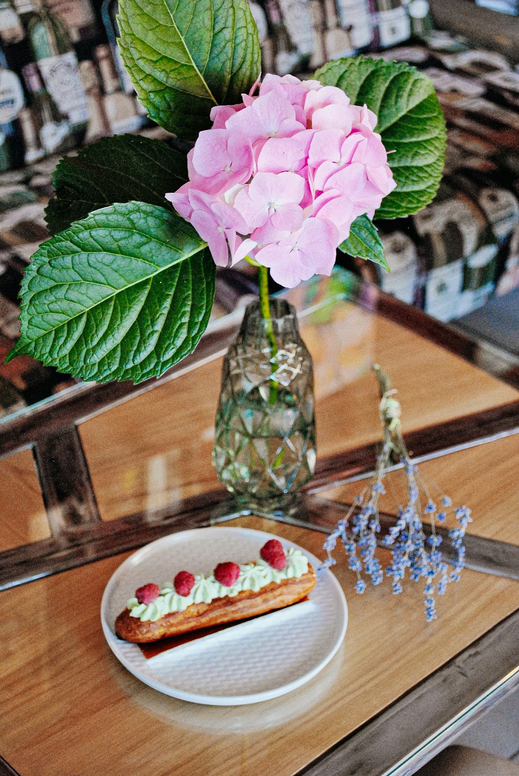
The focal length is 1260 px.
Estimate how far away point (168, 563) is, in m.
0.920
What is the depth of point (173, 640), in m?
0.853
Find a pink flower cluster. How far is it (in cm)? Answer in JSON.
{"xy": [284, 177], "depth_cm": 76.2}
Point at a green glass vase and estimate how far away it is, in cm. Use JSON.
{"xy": [267, 411], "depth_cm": 96.1}
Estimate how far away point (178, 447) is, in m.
1.059
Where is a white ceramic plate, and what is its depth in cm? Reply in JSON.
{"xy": [241, 645], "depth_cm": 85.6}
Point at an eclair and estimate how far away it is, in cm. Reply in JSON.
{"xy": [218, 595], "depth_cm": 86.7}
